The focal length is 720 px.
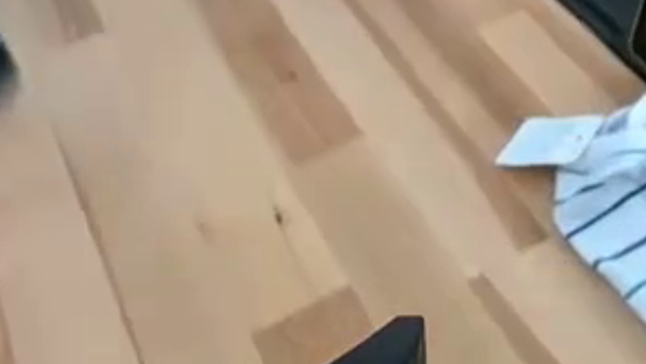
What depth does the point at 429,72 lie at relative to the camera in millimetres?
376

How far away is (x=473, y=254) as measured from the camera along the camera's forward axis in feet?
0.996

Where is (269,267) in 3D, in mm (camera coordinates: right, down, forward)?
(-21, 37, 321)

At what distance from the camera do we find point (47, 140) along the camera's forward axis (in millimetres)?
392

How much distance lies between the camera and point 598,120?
11.98 inches

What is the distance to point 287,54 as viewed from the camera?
0.402 metres

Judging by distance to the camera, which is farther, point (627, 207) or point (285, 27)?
point (285, 27)

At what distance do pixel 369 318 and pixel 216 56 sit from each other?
18.4 cm

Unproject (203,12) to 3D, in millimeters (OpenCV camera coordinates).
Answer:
(-64, -95, 436)

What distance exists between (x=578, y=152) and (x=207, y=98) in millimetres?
193

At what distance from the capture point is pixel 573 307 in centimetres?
27.8

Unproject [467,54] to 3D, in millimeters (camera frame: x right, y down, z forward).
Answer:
(77, -68, 380)

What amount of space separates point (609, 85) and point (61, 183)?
0.888 feet

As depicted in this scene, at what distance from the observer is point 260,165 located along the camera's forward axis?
0.357 meters

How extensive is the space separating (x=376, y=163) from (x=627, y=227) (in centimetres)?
12.1

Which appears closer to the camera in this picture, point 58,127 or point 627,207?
point 627,207

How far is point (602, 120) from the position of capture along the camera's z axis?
303 mm

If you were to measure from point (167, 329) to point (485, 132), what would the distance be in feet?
0.551

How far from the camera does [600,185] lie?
288mm

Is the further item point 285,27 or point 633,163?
point 285,27

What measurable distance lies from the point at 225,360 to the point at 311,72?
163mm
